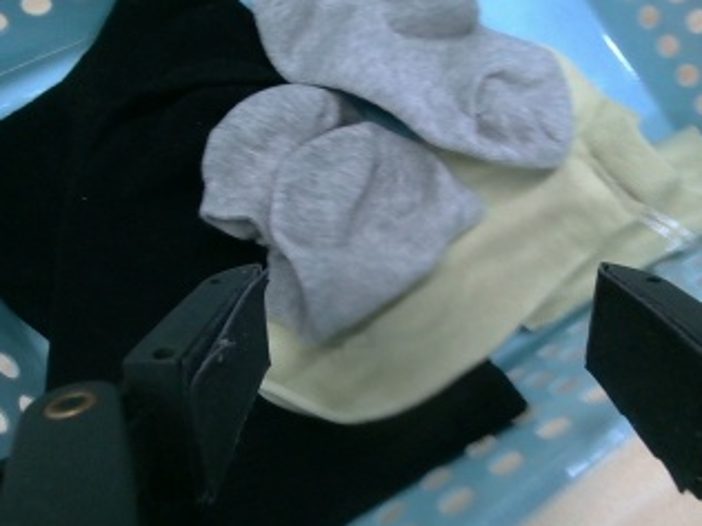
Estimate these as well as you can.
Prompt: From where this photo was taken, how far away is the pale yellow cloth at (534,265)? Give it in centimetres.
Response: 17.7 centimetres

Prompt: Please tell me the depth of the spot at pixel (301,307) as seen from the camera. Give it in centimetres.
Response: 15.2 centimetres

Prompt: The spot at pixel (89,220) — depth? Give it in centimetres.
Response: 16.4 centimetres

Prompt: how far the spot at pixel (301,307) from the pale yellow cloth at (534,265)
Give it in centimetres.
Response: 8.9 centimetres

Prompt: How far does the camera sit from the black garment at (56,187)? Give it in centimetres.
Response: 16.6 centimetres

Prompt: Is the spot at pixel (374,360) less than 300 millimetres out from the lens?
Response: yes

